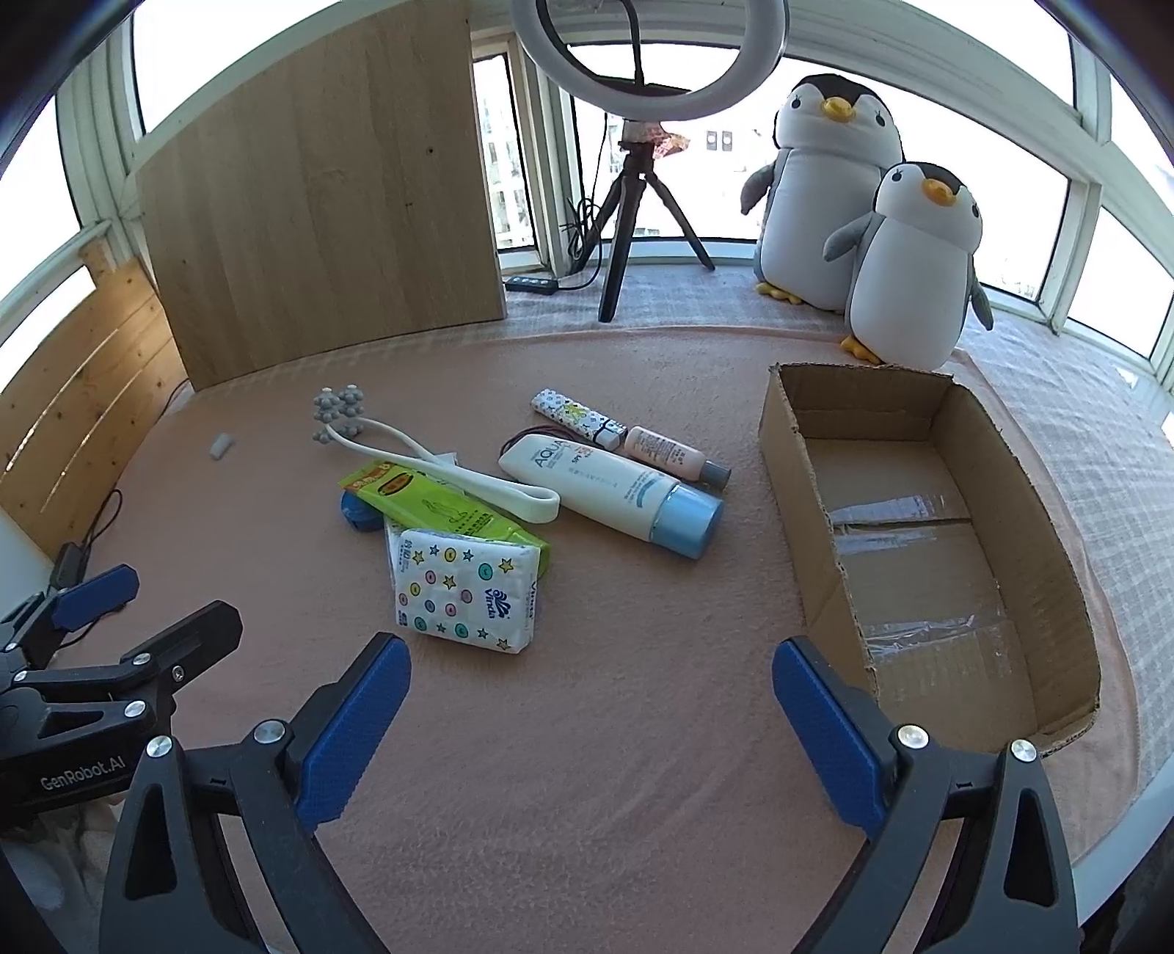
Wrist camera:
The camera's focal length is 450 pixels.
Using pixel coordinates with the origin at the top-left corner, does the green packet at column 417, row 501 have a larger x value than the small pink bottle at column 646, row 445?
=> no
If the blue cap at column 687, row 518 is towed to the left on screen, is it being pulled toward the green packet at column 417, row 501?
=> yes
